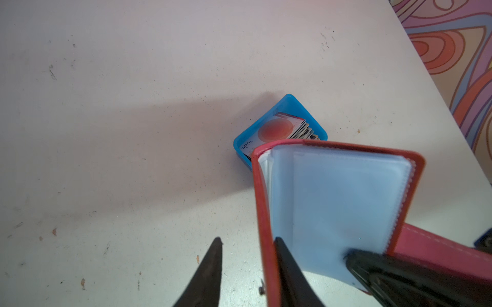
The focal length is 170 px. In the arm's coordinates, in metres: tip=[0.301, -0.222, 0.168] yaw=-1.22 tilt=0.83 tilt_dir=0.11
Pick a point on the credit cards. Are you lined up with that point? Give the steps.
Credit cards: at (279, 127)
Spot straight below the gripper: (246, 250)
Error right in the picture ≈ 0.083 m
Error up in the picture ≈ 0.135 m
Picture right, in the arm's axes = (cos(yaw), sin(yaw)) = (cos(-1.22), sin(-1.22)) = (0.344, -0.939)
Picture up, in the arm's axes = (-sin(yaw), cos(yaw)) = (0.939, 0.344)
Move = error right × picture right + error up × picture up = 0.083 × (0.344, -0.939) + 0.135 × (0.939, 0.344) = (0.155, -0.031) m
Target = tip + move = (0.301, -0.222) + (0.155, -0.031) = (0.456, -0.253) m
Length of the move = √(0.155² + (-0.031)²) = 0.158 m
Lined up (within 0.02 m)? 0.158 ≥ 0.02, so no
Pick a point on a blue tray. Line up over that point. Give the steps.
Blue tray: at (293, 103)
Spot straight below the gripper: (246, 250)
Error right in the picture ≈ 0.110 m
Error up in the picture ≈ 0.177 m
Picture right, in the arm's axes = (cos(yaw), sin(yaw)) = (cos(-1.22), sin(-1.22)) = (0.344, -0.939)
Picture up, in the arm's axes = (-sin(yaw), cos(yaw)) = (0.939, 0.344)
Move = error right × picture right + error up × picture up = 0.110 × (0.344, -0.939) + 0.177 × (0.939, 0.344) = (0.204, -0.042) m
Target = tip + move = (0.301, -0.222) + (0.204, -0.042) = (0.505, -0.264) m
Length of the move = √(0.204² + (-0.042)²) = 0.208 m
Already lined up (within 0.02 m)? 0.208 ≥ 0.02, so no
